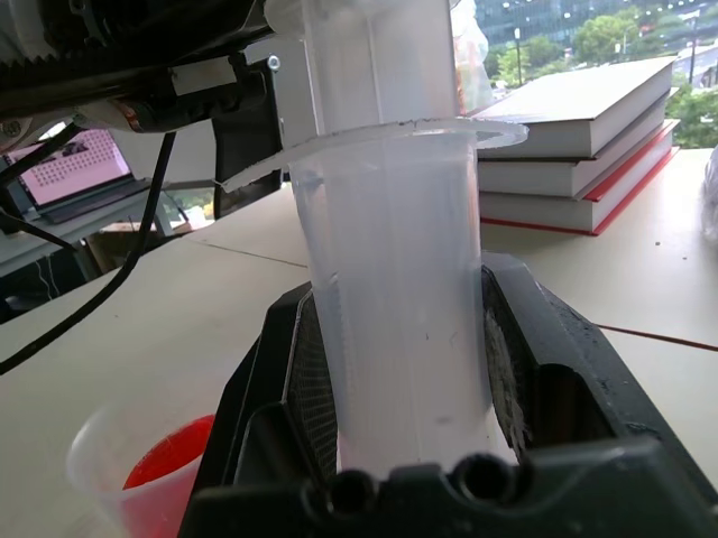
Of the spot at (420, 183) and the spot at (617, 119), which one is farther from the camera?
The spot at (617, 119)
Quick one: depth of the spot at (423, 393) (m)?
Around 0.08 meters
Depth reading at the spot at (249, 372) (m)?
Around 0.07 meters
